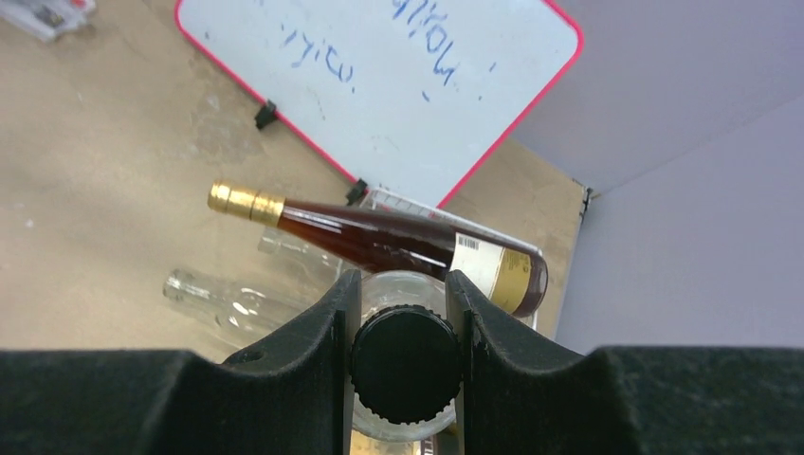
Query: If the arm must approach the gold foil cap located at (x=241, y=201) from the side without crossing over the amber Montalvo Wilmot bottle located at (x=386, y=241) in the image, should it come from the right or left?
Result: left
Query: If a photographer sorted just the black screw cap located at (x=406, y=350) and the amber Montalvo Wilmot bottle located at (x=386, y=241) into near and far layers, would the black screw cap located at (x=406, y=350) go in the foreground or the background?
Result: the foreground
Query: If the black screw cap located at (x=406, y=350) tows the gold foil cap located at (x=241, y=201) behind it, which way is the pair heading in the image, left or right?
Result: right
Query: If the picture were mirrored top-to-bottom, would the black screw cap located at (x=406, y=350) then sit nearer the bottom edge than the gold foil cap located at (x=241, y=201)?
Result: no
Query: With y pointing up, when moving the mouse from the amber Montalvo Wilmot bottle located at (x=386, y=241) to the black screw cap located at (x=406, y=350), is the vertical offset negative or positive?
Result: negative
